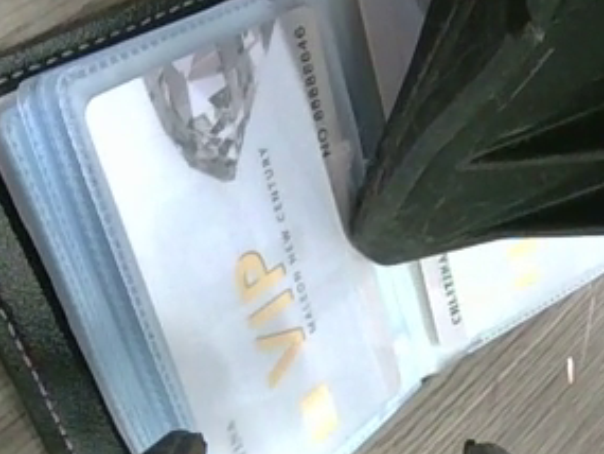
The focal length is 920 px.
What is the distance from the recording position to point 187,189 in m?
0.157

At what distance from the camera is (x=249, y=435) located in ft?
0.556

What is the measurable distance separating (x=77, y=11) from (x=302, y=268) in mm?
60

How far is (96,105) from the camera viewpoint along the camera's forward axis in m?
0.144

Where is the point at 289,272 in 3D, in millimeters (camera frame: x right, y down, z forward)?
(-2, 9, 174)

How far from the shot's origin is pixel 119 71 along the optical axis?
0.147 m

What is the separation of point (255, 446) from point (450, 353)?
6.0 cm

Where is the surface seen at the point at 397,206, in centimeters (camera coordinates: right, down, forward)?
(1.8, -0.3, 17.0)

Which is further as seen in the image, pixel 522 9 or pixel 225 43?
pixel 225 43

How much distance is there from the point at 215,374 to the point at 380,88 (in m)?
0.067

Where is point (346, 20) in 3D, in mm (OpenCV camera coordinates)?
(9, -39, 182)

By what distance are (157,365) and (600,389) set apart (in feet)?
0.546

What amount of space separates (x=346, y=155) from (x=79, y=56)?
58mm

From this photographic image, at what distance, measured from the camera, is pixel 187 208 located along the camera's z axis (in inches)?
6.18

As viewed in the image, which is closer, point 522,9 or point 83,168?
point 522,9

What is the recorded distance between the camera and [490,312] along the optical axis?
0.702 ft

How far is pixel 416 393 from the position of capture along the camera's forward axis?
220mm

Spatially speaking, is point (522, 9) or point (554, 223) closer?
point (522, 9)

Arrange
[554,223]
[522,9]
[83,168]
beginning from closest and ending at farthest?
[522,9] → [83,168] → [554,223]

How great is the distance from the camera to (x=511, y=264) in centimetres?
21.3

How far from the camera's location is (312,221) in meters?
0.178

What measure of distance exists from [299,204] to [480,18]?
52mm

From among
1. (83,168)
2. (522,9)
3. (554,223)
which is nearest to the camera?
(522,9)
